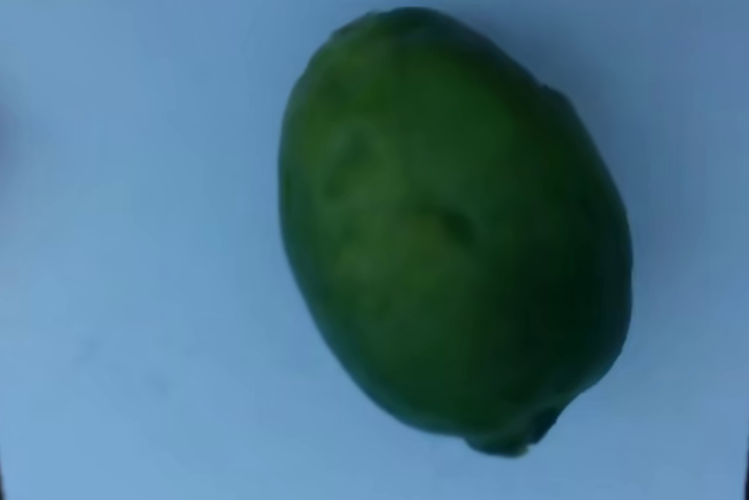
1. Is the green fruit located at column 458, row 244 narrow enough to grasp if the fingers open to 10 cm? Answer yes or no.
Yes.
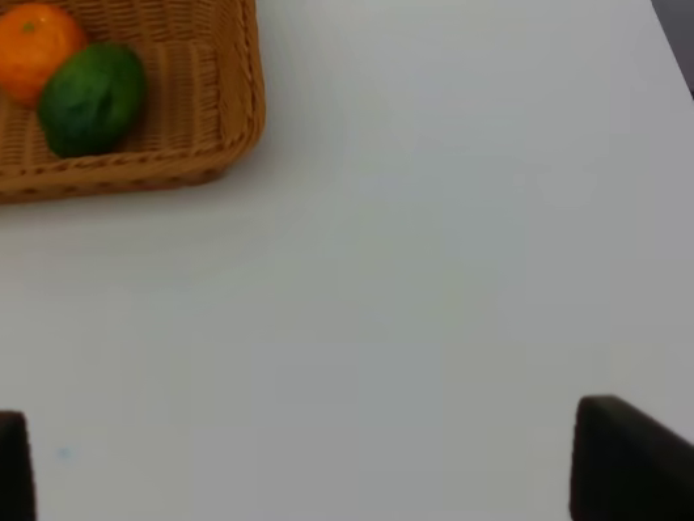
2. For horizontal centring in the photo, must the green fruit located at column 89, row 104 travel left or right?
right
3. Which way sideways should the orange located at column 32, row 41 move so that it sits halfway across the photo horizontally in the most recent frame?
right
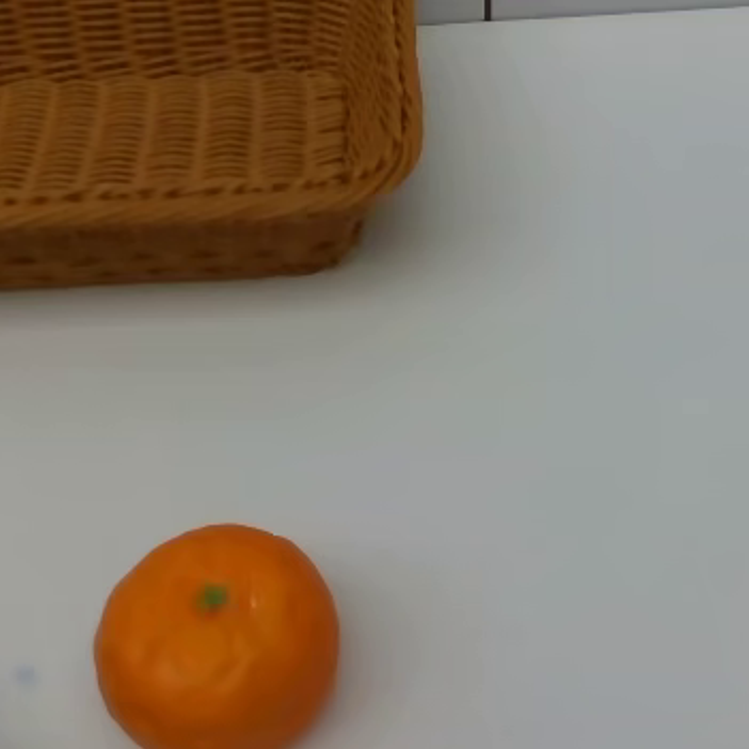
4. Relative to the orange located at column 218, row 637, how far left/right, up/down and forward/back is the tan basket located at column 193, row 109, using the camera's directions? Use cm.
5.1 to the left / 20.2 up / 25.8 forward
